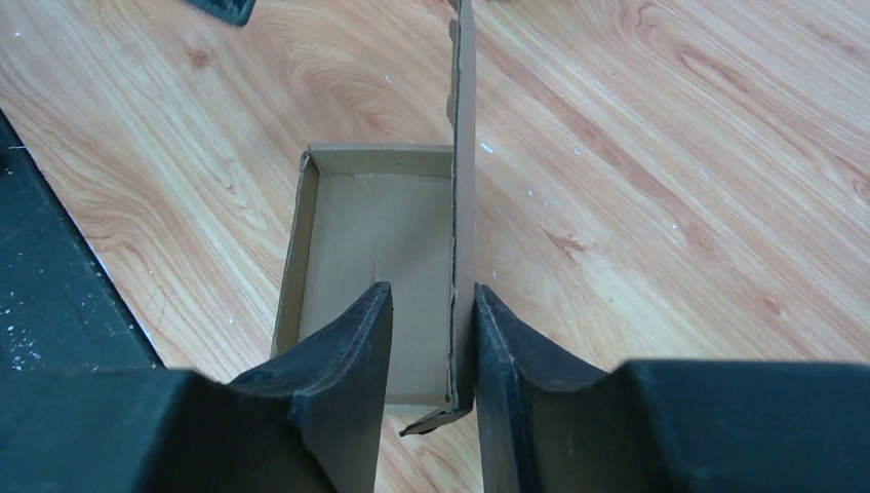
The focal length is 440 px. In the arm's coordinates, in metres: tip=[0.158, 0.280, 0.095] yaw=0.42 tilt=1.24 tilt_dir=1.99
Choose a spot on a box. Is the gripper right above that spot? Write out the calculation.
Box: pixel (385, 194)
Spot straight below the gripper: (421, 337)
Offset right in the image ≈ -0.022 m
Offset up in the image ≈ 0.081 m
Image right, in the arm's axes = (cos(yaw), sin(yaw)) = (cos(0.42), sin(0.42)) = (0.913, 0.408)
Image up, in the arm's axes = (-sin(yaw), cos(yaw)) = (-0.408, 0.913)
Move = offset right * image right + offset up * image up = -0.022 * (0.913, 0.408) + 0.081 * (-0.408, 0.913) = (-0.053, 0.065) m
Target = tip + move = (0.158, 0.280) + (-0.053, 0.065) = (0.105, 0.345) m
Length of the move = sqrt((-0.053)^2 + 0.065^2) = 0.084 m
Lined up (within 0.02 m)? 0.084 >= 0.02, so no
